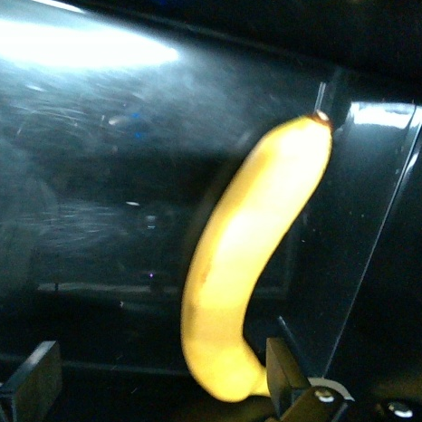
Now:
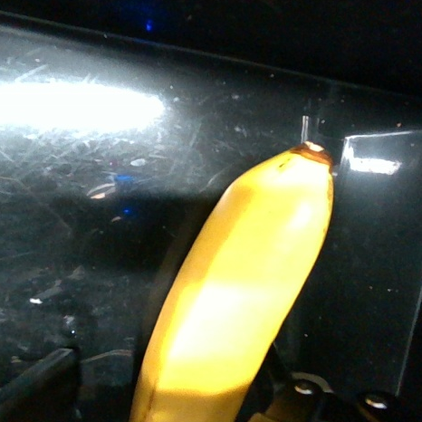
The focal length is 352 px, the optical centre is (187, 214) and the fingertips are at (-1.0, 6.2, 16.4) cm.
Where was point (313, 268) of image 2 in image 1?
[311, 198]
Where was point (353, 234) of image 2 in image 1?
[343, 175]
